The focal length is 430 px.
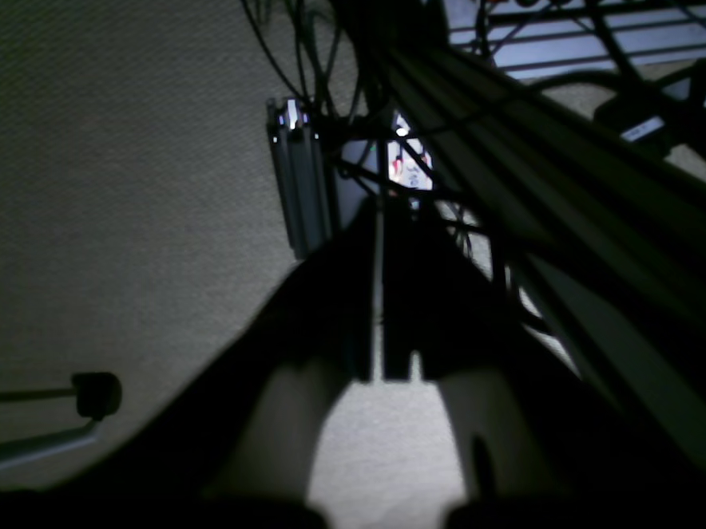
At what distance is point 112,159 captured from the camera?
594mm

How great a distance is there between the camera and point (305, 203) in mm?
602

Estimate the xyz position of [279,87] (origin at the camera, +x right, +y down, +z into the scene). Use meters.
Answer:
(-0.089, -0.220, 0.549)

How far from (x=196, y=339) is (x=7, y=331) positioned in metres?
0.282

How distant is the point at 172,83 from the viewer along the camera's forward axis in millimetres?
545

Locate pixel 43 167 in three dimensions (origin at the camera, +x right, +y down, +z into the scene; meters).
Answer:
(-0.395, -0.124, 0.597)

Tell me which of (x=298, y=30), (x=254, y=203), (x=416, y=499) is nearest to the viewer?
(x=298, y=30)

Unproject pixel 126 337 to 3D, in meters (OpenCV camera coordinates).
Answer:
(-0.371, 0.120, 0.759)

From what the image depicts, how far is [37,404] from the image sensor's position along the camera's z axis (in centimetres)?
83.3

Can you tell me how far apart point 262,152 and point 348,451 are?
657 millimetres

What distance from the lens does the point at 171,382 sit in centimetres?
82.2

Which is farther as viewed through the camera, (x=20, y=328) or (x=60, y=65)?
(x=20, y=328)

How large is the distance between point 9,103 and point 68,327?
1.148 feet

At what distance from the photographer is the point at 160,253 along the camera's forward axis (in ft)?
2.210

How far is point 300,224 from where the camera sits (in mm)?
620

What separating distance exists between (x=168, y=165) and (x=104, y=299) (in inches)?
10.20

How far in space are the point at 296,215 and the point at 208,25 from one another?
24.6 centimetres

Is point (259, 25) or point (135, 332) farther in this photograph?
point (135, 332)

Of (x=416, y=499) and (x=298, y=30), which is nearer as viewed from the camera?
(x=298, y=30)

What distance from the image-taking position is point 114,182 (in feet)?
2.003

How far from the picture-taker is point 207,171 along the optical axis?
0.608 metres

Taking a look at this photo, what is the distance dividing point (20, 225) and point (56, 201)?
68mm

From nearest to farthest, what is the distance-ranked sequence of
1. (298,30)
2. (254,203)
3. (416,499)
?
(298,30), (254,203), (416,499)
